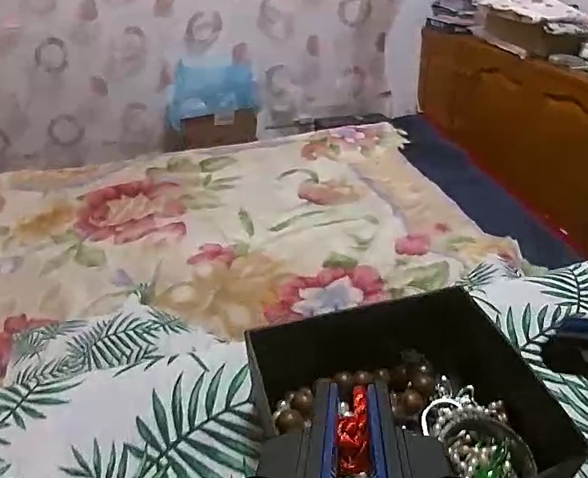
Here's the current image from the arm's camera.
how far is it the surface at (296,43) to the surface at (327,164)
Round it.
1.0 meters

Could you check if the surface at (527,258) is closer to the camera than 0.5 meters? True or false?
false

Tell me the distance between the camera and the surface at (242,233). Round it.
1.0 meters

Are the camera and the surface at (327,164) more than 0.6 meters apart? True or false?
true

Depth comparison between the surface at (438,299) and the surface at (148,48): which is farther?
the surface at (148,48)

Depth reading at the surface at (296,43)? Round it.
2.0 meters

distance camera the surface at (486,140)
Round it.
1.9 meters

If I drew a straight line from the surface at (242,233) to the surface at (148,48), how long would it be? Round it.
1.2 meters

